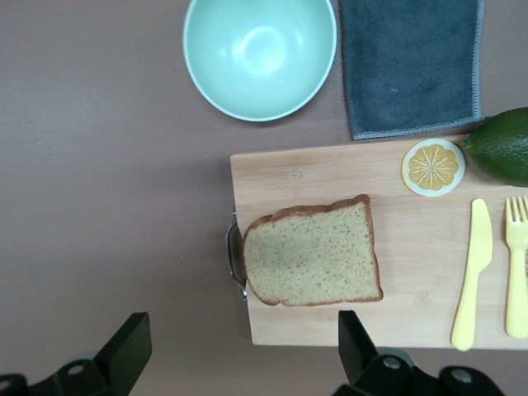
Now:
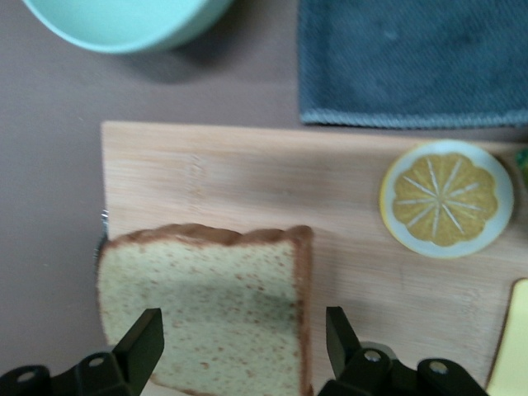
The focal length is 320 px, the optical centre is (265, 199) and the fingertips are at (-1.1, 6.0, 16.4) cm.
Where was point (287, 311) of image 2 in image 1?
[364, 240]
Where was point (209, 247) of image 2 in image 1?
[316, 214]
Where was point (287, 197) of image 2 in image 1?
[352, 180]
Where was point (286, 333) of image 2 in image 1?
[365, 252]
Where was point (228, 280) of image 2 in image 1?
[329, 230]
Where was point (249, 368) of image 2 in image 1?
[345, 279]
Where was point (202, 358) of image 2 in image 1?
[317, 281]
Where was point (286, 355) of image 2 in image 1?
[366, 265]
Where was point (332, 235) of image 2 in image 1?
[379, 196]
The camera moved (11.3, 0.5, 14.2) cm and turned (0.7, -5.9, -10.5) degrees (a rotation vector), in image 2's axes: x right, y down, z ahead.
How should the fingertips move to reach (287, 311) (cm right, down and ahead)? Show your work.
In image 1: (364, 240)
Lens distortion: small
With the camera's turn undone = (364, 240) rotated by (-0.7, 5.9, 10.5) degrees = (391, 267)
Disparity in x = 391 - 287 = 104 px
Pixels from centre = 391 - 265 = 126 px
Depth = (focal length * move right - pixels from centre * move ahead) / disparity = (320 * 11.3 - 126 * 14.2) / 104 = (3616 - 1789.2) / 104 = 1826.8 / 104 = 17.6 cm
Right of the camera = (x - centre x) * depth / focal length = (287 - 265) * 17.6 / 320 = 1.2 cm
Down from the camera = (y - centre y) * depth / focal length = (311 - 199) * 17.6 / 320 = 6.2 cm
Offset = (right, down, depth) - fingertips = (1.2, 6.2, 17.6) - (-1.1, 6.0, 16.4) = (2.3, 0.2, 1.2) cm
Between the fingers? maybe
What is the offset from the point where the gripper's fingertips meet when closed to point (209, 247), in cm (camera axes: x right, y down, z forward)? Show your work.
In image 1: (316, 214)
Lens distortion: small
With the camera's turn undone = (316, 214) rotated by (-0.7, 5.9, 10.5) degrees = (346, 231)
Disparity in x = 346 - 209 = 137 px
Pixels from centre = 346 - 265 = 81 px
Depth = (focal length * move right - pixels from centre * move ahead) / disparity = (320 * 11.3 - 81 * 14.2) / 137 = (3616 - 1150.2) / 137 = 2465.8 / 137 = 18.0 cm
Right of the camera = (x - centre x) * depth / focal length = (209 - 265) * 18.0 / 320 = -3.1 cm
Down from the camera = (y - centre y) * depth / focal length = (247 - 199) * 18.0 / 320 = 2.7 cm
Offset = (right, down, depth) - fingertips = (-3.1, 2.7, 18.0) - (-1.1, 6.0, 16.4) = (-2.0, -3.3, 1.6) cm
Between the fingers? no
